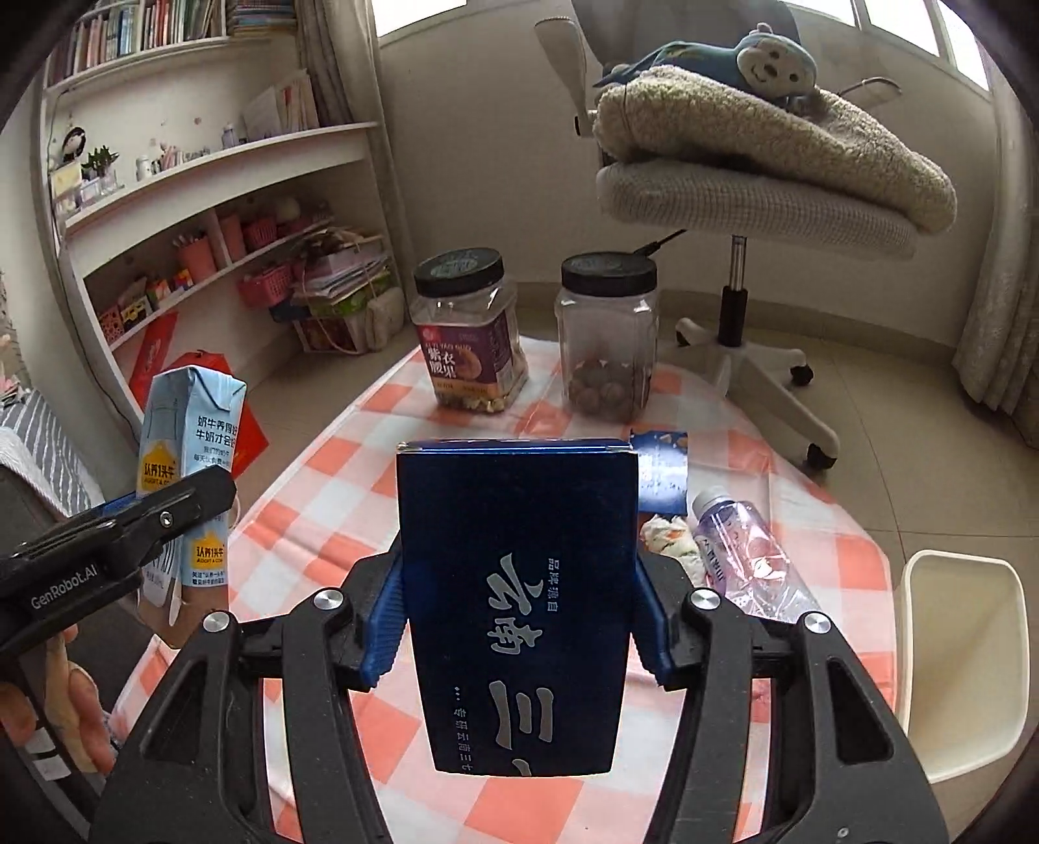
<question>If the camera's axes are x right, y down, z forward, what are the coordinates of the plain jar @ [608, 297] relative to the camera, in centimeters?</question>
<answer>(7.8, -11.2, 33.6)</answer>
